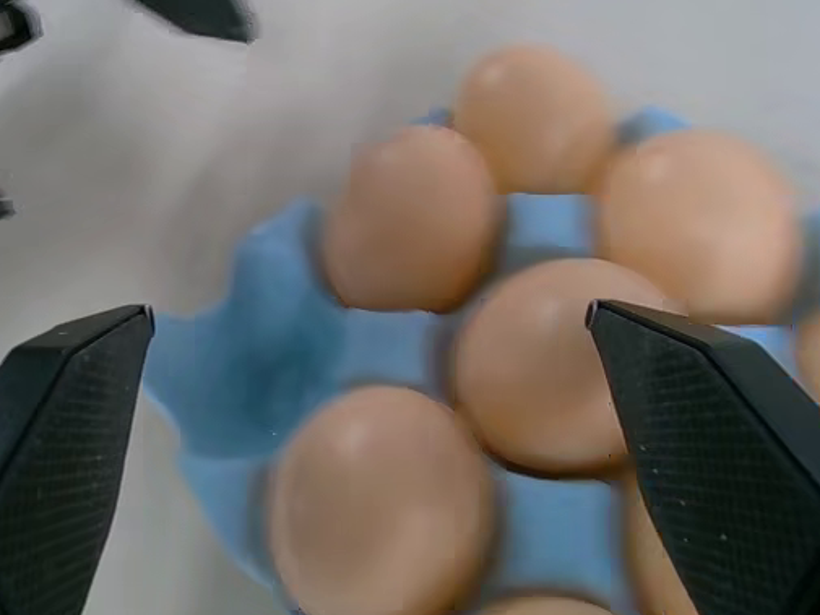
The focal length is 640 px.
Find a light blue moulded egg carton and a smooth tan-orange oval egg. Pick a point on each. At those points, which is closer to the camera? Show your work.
Light blue moulded egg carton: at (241, 370), depth ≈ 14.5 cm
Smooth tan-orange oval egg: at (400, 515), depth ≈ 10.1 cm
Comparison: 10.1 < 14.5
Closer: smooth tan-orange oval egg
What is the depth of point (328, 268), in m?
0.152
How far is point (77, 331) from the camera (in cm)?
8.2
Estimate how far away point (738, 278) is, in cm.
12.4
